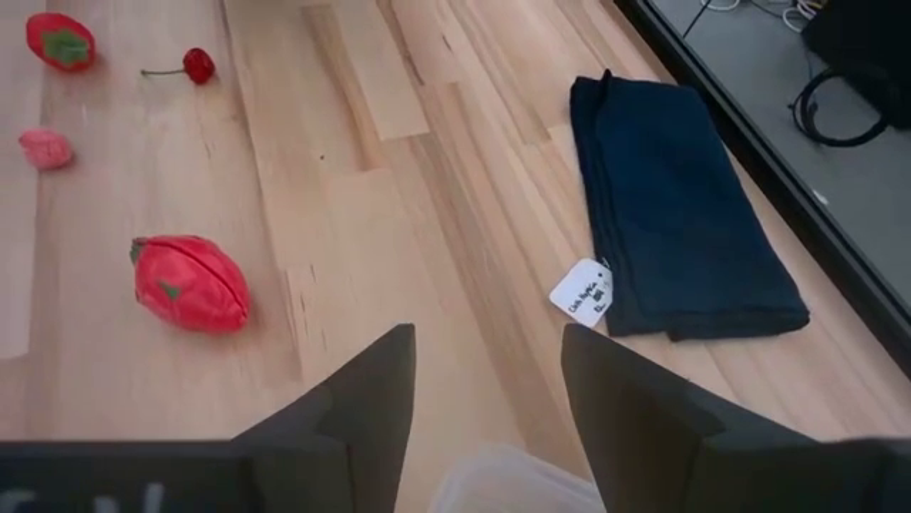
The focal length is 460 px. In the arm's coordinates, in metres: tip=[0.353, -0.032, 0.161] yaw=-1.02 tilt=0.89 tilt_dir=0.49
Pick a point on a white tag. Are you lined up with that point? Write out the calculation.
White tag: pixel (581, 289)
Where the gripper would land if lowered vertically: (447, 448)
Offset right in the image ~ 0.091 m
Offset up in the image ~ 0.102 m
Image right, in the arm's axes = (cos(yaw), sin(yaw)) = (cos(-1.02), sin(-1.02)) = (0.523, -0.852)
Image up, in the arm's axes = (-sin(yaw), cos(yaw)) = (0.852, 0.523)
Move = offset right * image right + offset up * image up = 0.091 * (0.523, -0.852) + 0.102 * (0.852, 0.523) = (0.134, -0.024) m
Target = tip + move = (0.353, -0.032) + (0.134, -0.024) = (0.487, -0.056) m
Distance to move = sqrt(0.134**2 + (-0.024)**2) = 0.136 m
Lined up (within 0.02 m)? 0.136 >= 0.02, so no
